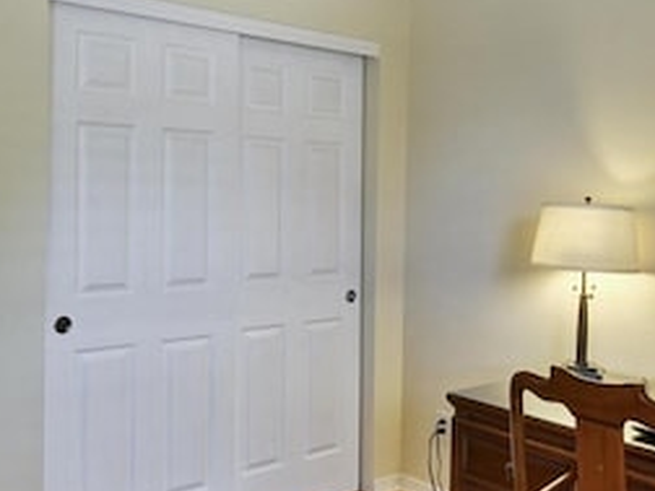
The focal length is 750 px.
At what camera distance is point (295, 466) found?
3360mm

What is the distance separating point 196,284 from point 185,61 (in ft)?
2.87

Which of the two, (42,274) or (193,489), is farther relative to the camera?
(193,489)

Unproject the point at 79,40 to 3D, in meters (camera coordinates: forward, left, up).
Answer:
(2.56, 0.88, 0.73)

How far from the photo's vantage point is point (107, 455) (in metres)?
2.75

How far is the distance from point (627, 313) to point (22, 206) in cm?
216

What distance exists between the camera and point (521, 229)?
122 inches

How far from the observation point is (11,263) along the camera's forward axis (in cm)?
242

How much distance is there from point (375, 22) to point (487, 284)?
1282mm

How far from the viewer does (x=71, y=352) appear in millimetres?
2631

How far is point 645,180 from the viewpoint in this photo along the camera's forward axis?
8.93ft

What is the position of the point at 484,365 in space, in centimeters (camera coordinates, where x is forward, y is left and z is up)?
(326, -66, -50)

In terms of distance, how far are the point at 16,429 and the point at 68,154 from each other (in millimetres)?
941

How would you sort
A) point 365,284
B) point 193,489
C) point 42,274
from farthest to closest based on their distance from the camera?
1. point 365,284
2. point 193,489
3. point 42,274

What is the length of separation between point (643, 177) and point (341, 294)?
1.38 metres

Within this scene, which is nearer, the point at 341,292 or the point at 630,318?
the point at 630,318

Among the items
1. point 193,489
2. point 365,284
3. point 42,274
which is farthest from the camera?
point 365,284

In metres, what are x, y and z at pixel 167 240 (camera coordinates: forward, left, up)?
(2.87, 0.62, 0.03)

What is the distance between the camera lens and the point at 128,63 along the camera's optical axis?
8.83 feet

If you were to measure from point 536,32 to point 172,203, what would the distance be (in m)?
1.60

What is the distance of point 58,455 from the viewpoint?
8.58ft

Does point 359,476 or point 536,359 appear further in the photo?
point 359,476

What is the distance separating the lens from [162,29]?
2763mm
